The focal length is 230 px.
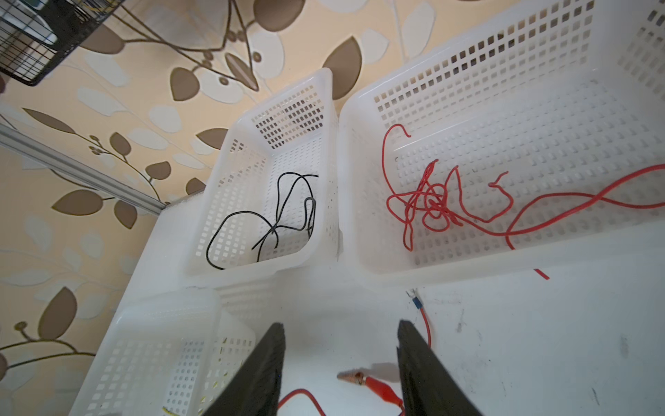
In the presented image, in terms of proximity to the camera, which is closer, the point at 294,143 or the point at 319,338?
the point at 319,338

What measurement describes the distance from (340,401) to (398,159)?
310 mm

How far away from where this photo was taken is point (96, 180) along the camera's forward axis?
2.207 ft

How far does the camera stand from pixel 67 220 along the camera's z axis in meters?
0.619

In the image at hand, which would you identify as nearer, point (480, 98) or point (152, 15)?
point (480, 98)

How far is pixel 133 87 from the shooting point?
0.467m

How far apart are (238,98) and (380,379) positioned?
0.520 m

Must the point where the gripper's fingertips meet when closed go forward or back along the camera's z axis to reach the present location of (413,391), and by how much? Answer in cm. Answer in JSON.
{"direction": "back", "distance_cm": 1.9}

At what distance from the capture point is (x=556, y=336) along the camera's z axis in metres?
0.204

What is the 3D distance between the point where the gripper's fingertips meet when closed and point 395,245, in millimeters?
201

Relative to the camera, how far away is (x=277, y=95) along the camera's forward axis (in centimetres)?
46.9

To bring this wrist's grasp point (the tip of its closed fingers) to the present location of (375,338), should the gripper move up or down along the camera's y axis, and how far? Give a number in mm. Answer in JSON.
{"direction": "down", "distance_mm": 101}

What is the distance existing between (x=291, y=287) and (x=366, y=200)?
0.630 feet

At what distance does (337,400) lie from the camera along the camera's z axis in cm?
26.5

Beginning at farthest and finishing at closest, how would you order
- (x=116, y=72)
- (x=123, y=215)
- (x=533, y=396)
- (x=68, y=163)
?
(x=123, y=215) → (x=68, y=163) → (x=116, y=72) → (x=533, y=396)

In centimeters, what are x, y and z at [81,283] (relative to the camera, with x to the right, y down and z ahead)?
(-68.8, 20.2, 61.6)

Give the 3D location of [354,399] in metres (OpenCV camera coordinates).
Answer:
(0.014, 0.204, 0.257)

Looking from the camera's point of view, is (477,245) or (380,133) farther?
(380,133)

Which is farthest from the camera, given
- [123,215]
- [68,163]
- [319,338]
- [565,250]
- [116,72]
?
[123,215]

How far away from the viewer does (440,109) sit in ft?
1.103

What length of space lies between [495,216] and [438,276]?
142mm

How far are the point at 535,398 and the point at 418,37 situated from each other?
0.462 m

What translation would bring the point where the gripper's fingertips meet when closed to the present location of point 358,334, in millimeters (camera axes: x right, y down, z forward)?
(23, 102, 192)

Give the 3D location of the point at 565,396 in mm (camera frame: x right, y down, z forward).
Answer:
(180, 147, 187)

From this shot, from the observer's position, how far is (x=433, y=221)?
301mm

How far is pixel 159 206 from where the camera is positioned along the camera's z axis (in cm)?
79.2

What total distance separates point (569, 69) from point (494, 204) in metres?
0.188
